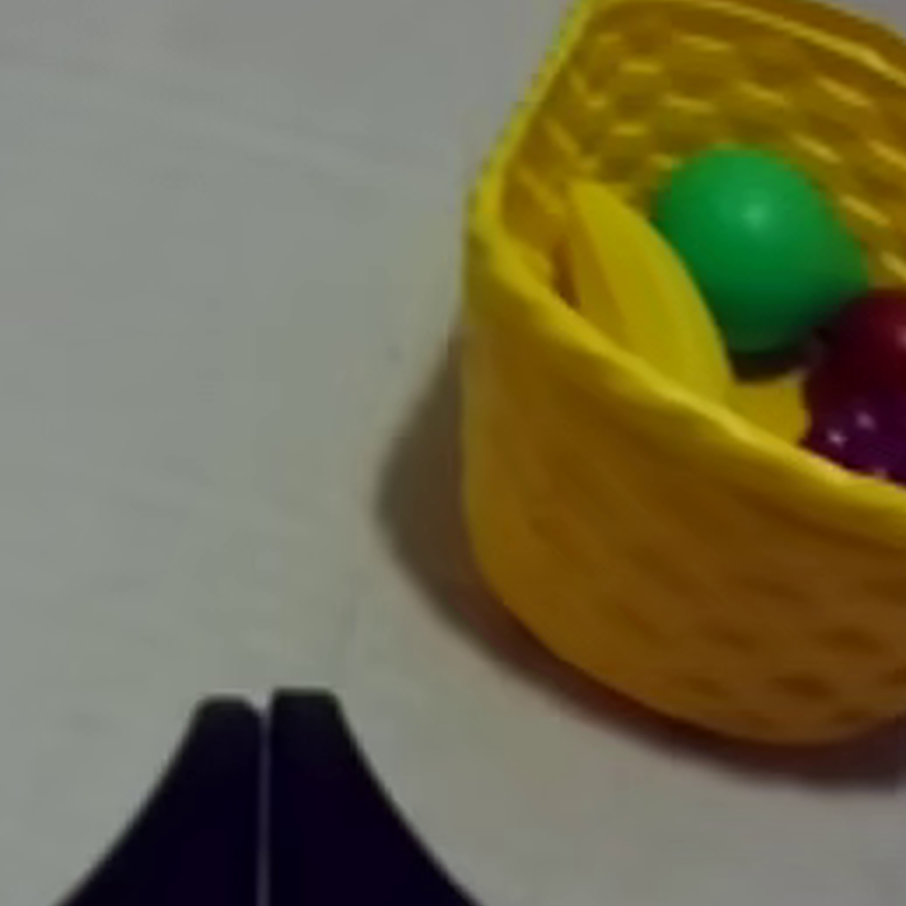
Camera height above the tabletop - 10.6 in
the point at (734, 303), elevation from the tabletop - 1.4 in
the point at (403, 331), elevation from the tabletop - 0.0 in
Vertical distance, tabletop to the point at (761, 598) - 2.6 in
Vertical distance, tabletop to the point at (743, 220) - 2.2 in
